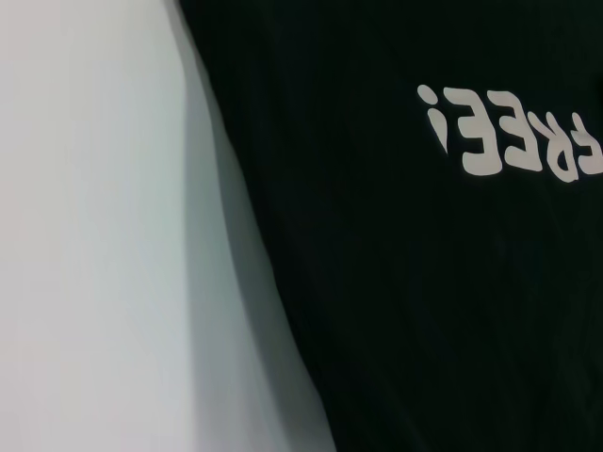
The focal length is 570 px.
What is the distance between the camera and the point at (528, 332) (millimeters)?
About 281 millimeters
What depth does the camera see the point at (303, 155) at (millimeters)?
About 238 millimeters
Between the point at (300, 60) and the point at (197, 262), which is further from where the shot was taken?
The point at (300, 60)
Which one's further back, the point at (351, 422) or the point at (281, 56)?
The point at (281, 56)
